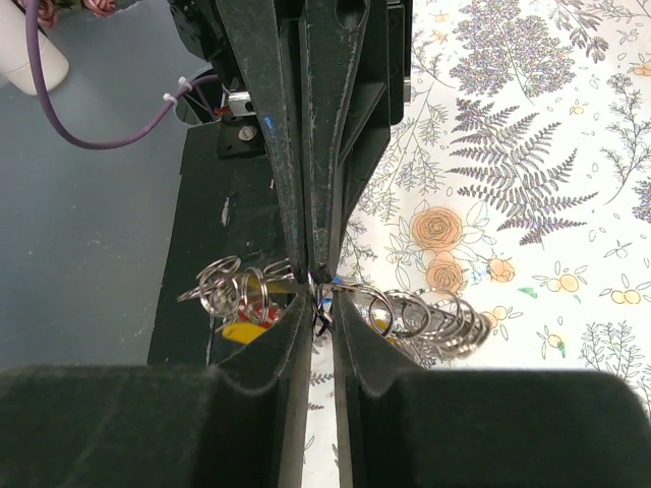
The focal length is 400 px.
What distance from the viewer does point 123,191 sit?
1.393 ft

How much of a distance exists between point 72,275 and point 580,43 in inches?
20.75

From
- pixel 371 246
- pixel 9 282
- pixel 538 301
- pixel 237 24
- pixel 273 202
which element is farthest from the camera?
pixel 9 282

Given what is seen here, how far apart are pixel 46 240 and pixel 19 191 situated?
0.332 ft

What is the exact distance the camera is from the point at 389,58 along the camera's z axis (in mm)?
149

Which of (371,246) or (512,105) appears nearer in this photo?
(371,246)

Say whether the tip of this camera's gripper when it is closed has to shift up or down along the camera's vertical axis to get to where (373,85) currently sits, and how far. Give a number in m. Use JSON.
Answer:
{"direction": "up", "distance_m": 0.080}

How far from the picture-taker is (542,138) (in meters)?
0.326

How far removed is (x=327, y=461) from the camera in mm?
259

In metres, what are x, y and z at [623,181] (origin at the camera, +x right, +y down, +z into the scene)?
(0.220, -0.050, 0.293)

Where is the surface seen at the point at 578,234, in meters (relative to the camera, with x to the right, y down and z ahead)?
(0.181, -0.010, 0.284)

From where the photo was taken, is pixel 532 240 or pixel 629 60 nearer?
pixel 532 240

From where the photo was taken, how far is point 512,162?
32.3 centimetres

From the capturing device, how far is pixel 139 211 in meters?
0.405

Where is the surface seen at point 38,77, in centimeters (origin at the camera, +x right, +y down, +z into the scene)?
(-21.0, -12.4, 28.8)

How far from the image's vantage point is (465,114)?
1.168ft

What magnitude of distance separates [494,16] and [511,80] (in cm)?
9.3

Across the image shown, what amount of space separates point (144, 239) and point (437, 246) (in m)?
0.273

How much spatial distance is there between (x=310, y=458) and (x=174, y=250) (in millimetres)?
217

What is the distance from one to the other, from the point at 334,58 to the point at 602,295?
25.0cm

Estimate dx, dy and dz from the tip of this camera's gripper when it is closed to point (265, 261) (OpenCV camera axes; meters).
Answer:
(-0.050, -0.008, 0.192)

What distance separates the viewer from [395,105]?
16.6cm

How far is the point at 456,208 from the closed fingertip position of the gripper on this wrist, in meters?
0.204

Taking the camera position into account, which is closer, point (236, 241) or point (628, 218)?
point (628, 218)

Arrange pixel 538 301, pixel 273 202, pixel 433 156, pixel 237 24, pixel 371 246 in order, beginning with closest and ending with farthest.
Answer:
pixel 237 24
pixel 538 301
pixel 371 246
pixel 433 156
pixel 273 202

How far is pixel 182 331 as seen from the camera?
0.329 m

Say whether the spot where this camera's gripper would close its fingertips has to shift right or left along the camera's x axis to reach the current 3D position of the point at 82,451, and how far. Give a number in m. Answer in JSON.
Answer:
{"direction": "left", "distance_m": 0.017}
